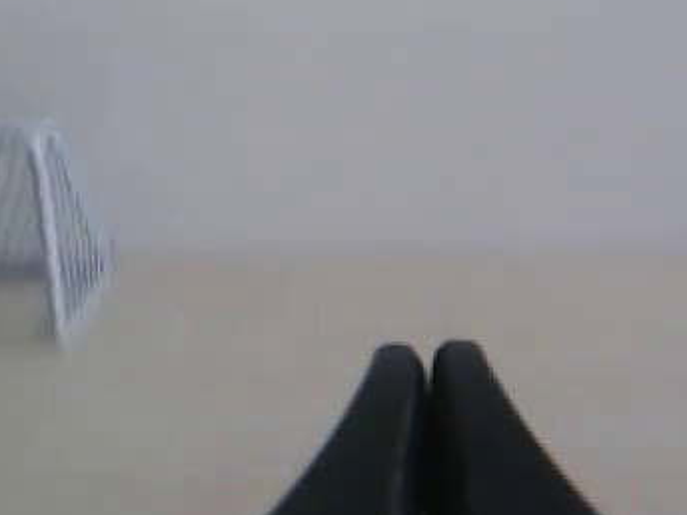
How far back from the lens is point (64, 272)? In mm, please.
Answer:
632 millimetres
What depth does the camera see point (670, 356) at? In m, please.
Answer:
0.587 metres
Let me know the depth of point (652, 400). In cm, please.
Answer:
55.2 centimetres
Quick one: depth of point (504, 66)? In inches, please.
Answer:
25.2 inches
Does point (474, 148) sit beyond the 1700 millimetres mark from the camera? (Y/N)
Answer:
N
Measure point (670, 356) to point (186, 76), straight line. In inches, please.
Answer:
14.2 inches
